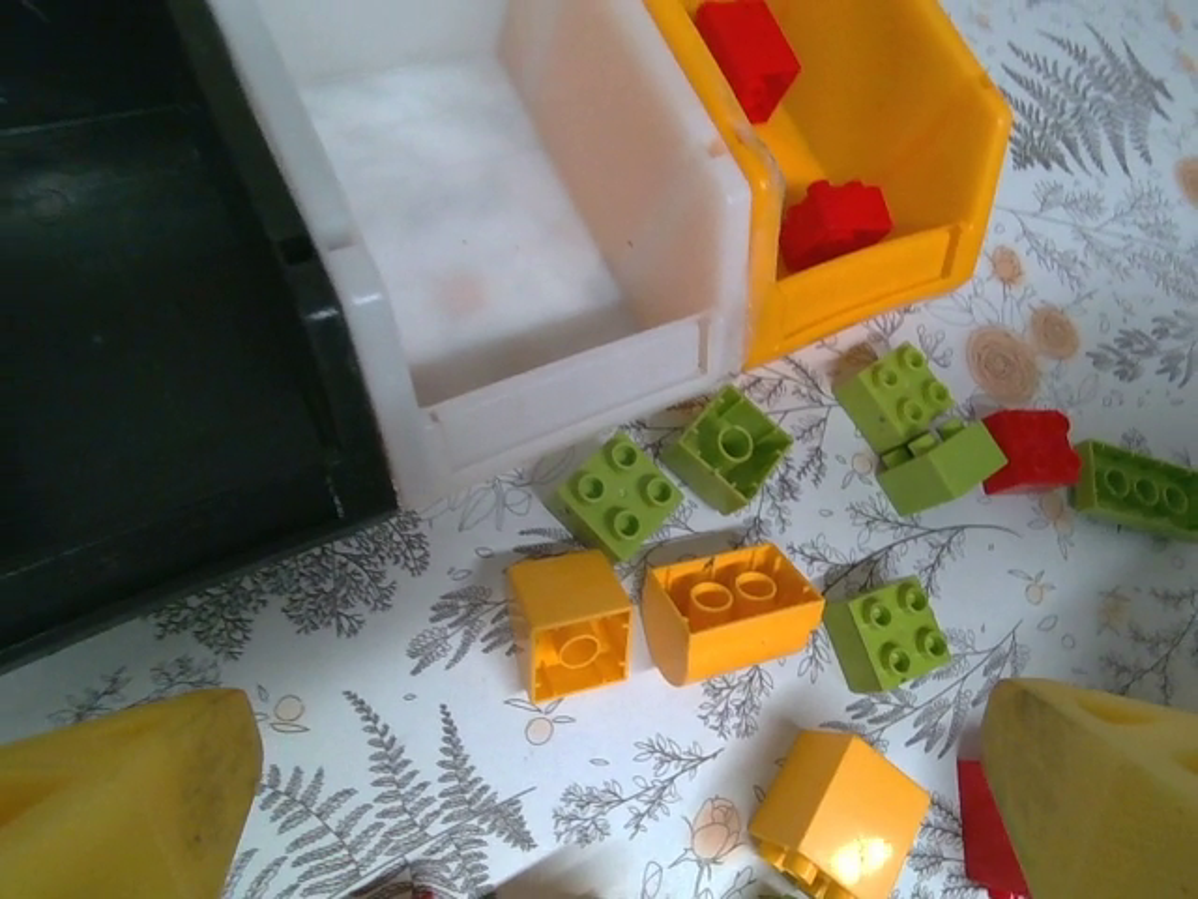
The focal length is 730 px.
- Given the location of the red lego at (1030,435), what camera-frame translation (left/right, up/down, forward/back) would bring the orange-yellow bin at (891,107) to it? Round it.
- right 0.06 meters / down 0.13 meters / forward 0.00 meters
- For horizontal centring in the photo, must the green brick at (888,637) travel left or right?
- left
- With the gripper camera view in mind, would the green brick at (888,637) be narrower than 0.02 meters?
- no
